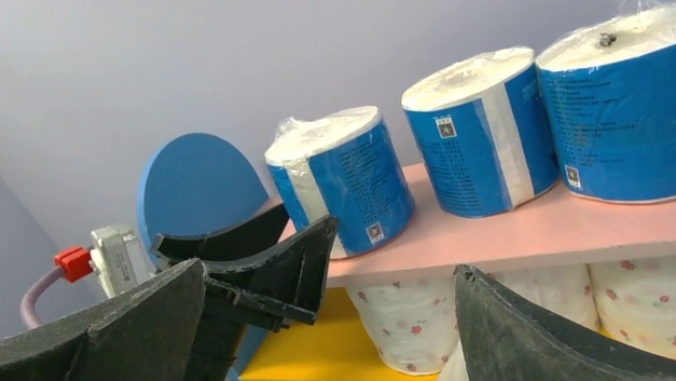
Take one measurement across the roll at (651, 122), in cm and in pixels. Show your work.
Physical size ≈ 12.5 cm
Opposite edges: (626, 16), (670, 198)
Size in pixels = sqrt((670 - 626)^2 + (198 - 16)^2) = 187 px
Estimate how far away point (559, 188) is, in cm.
37.3
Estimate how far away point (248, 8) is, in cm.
54.6
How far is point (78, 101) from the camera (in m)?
0.681
